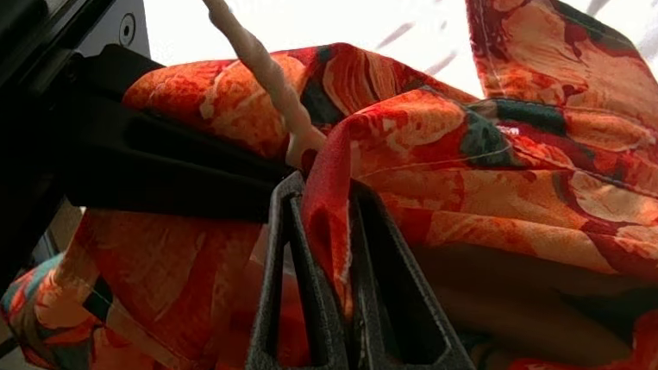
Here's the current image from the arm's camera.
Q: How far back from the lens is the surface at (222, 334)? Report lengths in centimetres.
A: 15 cm
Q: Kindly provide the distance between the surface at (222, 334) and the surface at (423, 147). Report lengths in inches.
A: 3 in
